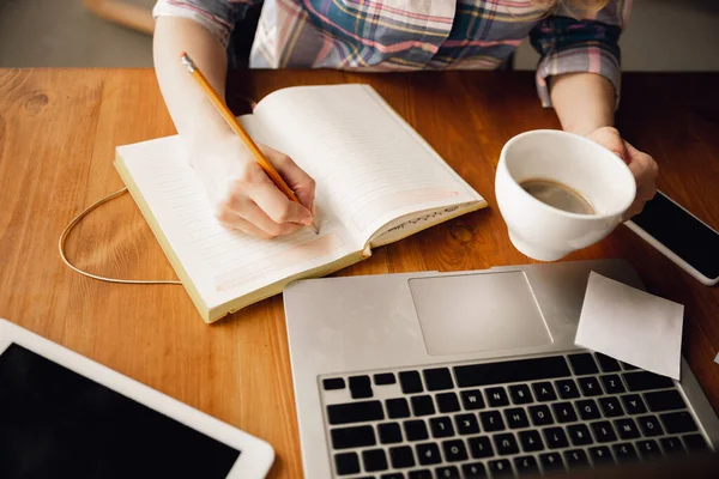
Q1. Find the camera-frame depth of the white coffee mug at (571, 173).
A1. Around 63.8 centimetres

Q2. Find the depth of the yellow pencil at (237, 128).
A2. Around 62.9 centimetres

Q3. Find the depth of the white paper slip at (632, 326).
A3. Around 63.8 centimetres

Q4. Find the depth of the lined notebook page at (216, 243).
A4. Around 63.1 centimetres

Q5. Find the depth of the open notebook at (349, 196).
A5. Around 66.5 centimetres

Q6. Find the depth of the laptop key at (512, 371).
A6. Around 59.7 centimetres

